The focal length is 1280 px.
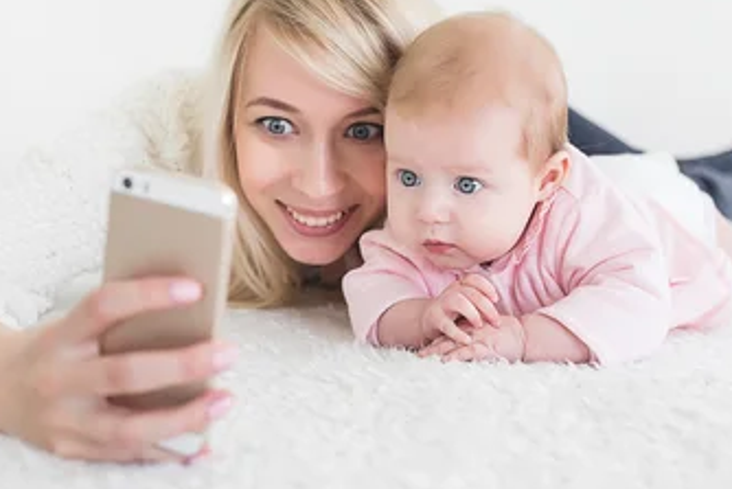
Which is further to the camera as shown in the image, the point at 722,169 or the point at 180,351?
the point at 722,169

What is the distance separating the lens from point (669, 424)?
0.92 meters

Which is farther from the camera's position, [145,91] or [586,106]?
[586,106]

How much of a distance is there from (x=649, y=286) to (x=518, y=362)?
0.15 m

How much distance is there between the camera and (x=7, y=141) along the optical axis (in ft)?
6.57

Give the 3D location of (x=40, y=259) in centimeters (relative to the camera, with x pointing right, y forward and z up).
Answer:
(-33, 130, -2)

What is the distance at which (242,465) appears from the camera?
2.72 feet

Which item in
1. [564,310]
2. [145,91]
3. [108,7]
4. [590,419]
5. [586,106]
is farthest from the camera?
[586,106]

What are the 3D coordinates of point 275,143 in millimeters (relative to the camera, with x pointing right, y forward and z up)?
(-94, 1310, 104)

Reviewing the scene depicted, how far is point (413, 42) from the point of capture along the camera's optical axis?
1202mm

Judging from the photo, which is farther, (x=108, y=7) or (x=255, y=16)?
(x=108, y=7)

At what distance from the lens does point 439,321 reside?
1.12 meters

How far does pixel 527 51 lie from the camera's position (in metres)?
1.13

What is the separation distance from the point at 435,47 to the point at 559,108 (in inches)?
4.9

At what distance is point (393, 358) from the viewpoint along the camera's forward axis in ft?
3.65

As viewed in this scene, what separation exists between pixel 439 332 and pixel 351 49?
30 cm

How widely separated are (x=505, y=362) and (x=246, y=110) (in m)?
0.41

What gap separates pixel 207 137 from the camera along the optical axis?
4.56 ft

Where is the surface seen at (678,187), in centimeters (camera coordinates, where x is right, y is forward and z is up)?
(38, 155, 7)

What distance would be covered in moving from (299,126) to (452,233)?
237 millimetres

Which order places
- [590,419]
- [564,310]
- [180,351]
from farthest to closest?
[564,310], [590,419], [180,351]

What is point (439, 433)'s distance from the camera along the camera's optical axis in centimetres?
89

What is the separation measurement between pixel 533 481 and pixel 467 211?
1.18 ft
